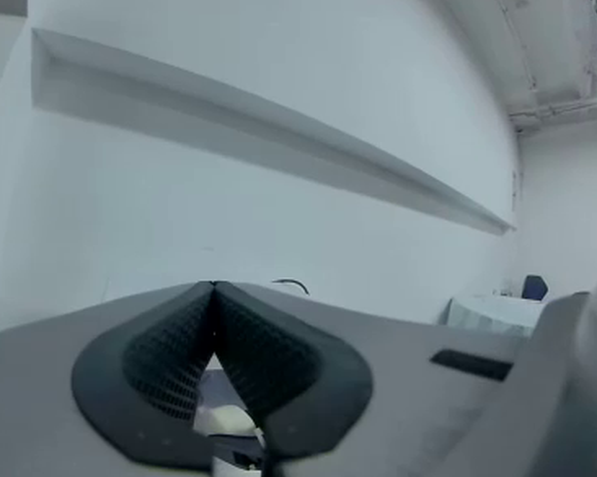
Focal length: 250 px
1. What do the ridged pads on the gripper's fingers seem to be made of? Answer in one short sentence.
They seem to be made of rubber or soft plastic.
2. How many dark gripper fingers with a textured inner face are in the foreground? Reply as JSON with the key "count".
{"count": 2}
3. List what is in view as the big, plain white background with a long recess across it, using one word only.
Wall
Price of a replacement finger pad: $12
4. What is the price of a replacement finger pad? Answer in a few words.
$12
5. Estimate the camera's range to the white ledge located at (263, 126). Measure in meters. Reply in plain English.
Estimated at 0.754 m.
